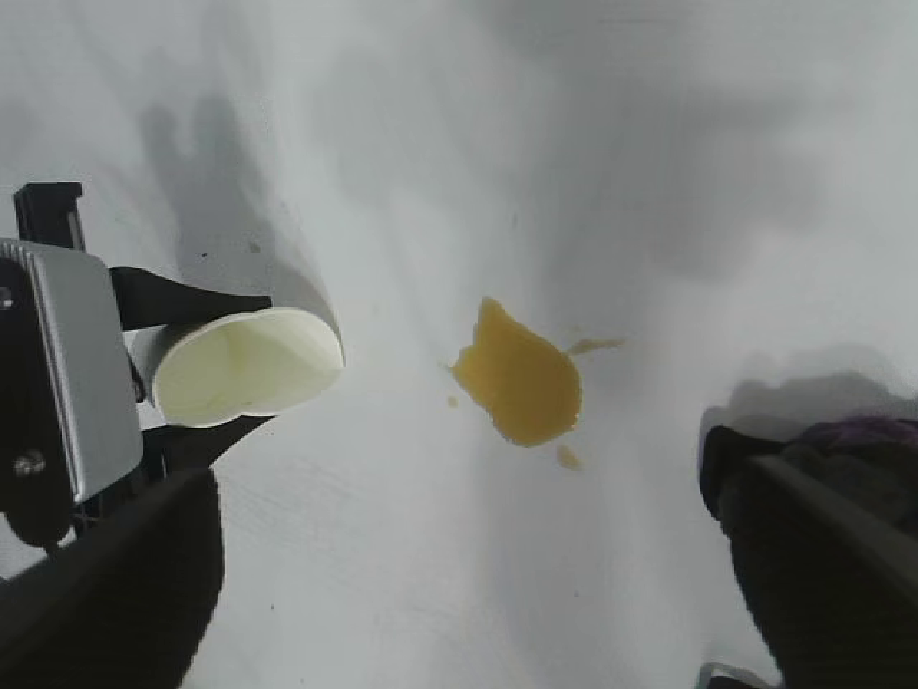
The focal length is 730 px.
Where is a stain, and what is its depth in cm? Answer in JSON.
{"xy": [519, 382], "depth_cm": 29.0}
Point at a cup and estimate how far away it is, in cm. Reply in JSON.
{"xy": [245, 366], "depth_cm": 28.9}
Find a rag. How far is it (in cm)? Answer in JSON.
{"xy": [869, 429], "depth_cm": 21.0}
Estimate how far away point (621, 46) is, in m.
0.25
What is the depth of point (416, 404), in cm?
31.9
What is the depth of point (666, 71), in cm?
24.0
